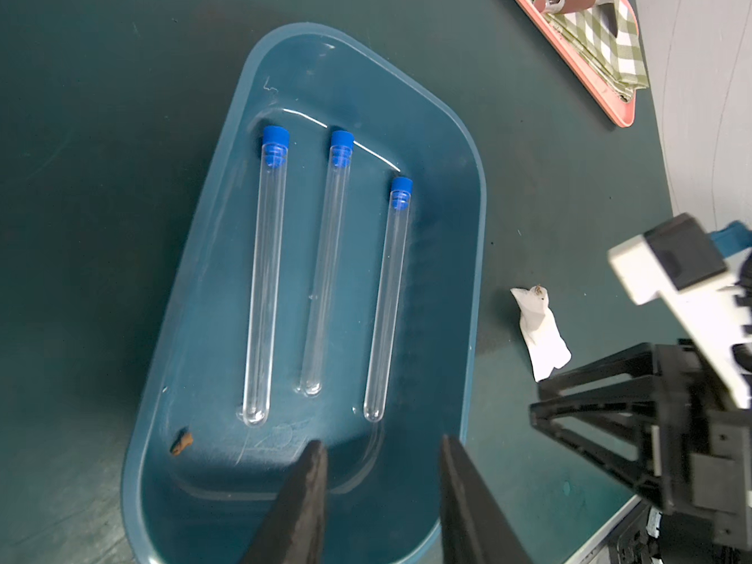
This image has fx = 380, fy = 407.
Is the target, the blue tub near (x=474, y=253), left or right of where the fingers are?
right
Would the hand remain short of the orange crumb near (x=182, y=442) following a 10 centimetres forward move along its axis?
nope
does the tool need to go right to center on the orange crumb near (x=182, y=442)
nope
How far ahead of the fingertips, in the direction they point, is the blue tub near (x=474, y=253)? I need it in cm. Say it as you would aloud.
fifteen centimetres
